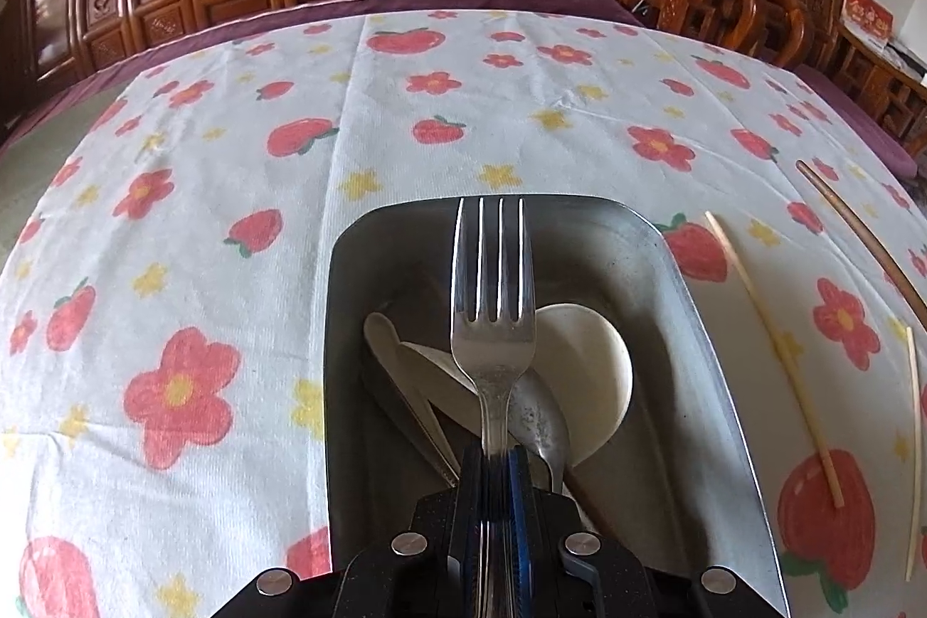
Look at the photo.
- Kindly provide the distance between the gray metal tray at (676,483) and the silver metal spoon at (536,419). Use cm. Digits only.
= 6.7
